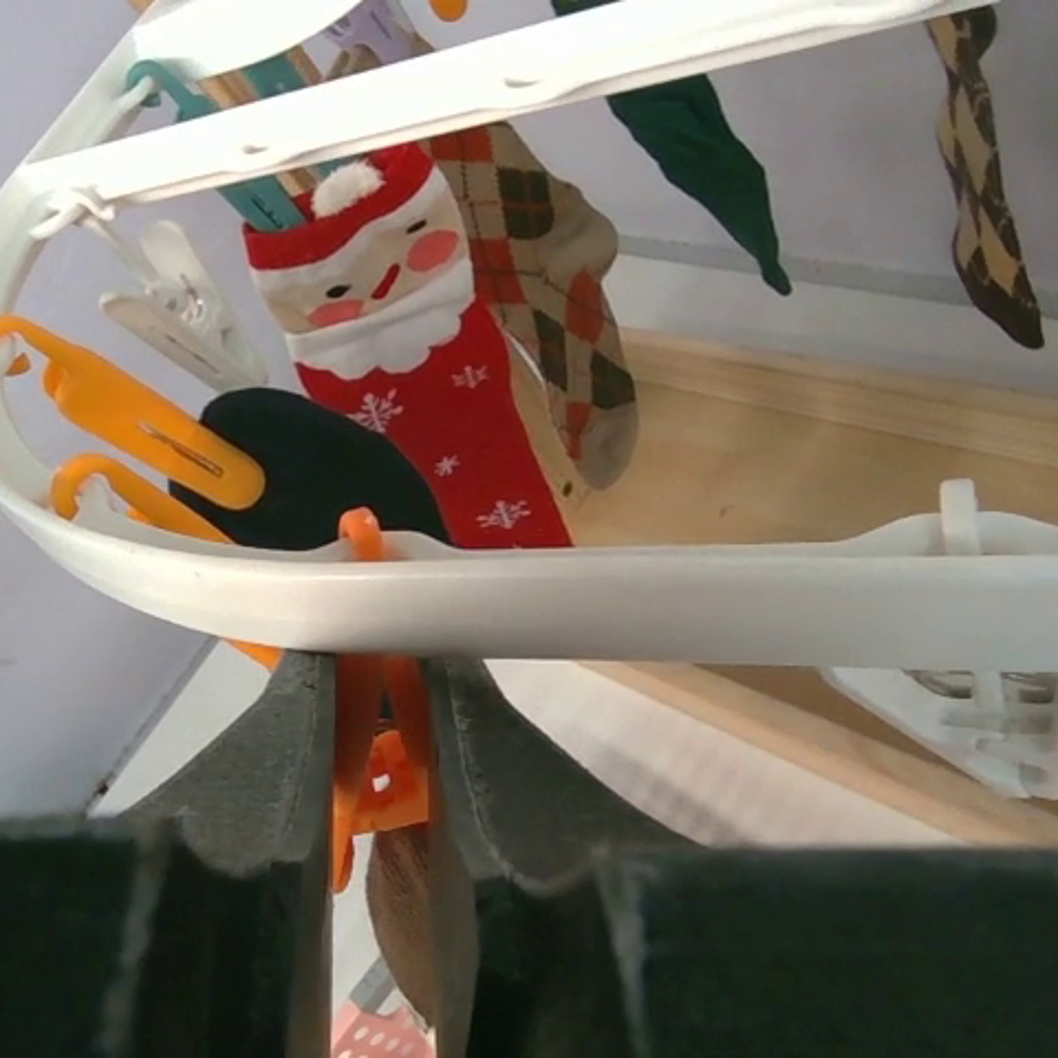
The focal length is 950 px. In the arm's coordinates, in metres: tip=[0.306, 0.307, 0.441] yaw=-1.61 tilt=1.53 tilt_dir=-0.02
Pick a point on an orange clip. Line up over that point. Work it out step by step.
Orange clip: pixel (102, 397)
Spot straight below the gripper: (390, 637)
Gap right in the image ≈ -0.064 m
Gap up in the image ≈ 0.071 m
Image right, in the arm's axes = (cos(yaw), sin(yaw)) = (cos(-1.61), sin(-1.61)) = (-0.039, -0.999)
Image up, in the arm's axes = (-sin(yaw), cos(yaw)) = (0.999, -0.039)
Move = gap right · image right + gap up · image up = -0.064 · (-0.039, -0.999) + 0.071 · (0.999, -0.039) = (0.073, 0.061) m
Goal = tip + move = (0.306, 0.307) + (0.073, 0.061) = (0.379, 0.368) m
Distance to move = √(0.073² + 0.061²) = 0.095 m
Already lined up (within 0.02 m)? 0.095 ≥ 0.02, so no
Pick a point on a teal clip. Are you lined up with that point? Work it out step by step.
Teal clip: pixel (285, 219)
Spot straight below the gripper: (390, 637)
Gap right in the image ≈ -0.065 m
Gap up in the image ≈ 0.201 m
Image right, in the arm's axes = (cos(yaw), sin(yaw)) = (cos(-1.61), sin(-1.61)) = (-0.039, -0.999)
Image up, in the arm's axes = (-sin(yaw), cos(yaw)) = (0.999, -0.039)
Move = gap right · image right + gap up · image up = -0.065 · (-0.039, -0.999) + 0.201 · (0.999, -0.039) = (0.203, 0.057) m
Goal = tip + move = (0.306, 0.307) + (0.203, 0.057) = (0.509, 0.364) m
Distance to move = √(0.203² + 0.057²) = 0.211 m
Lined up (within 0.02 m)? 0.211 ≥ 0.02, so no
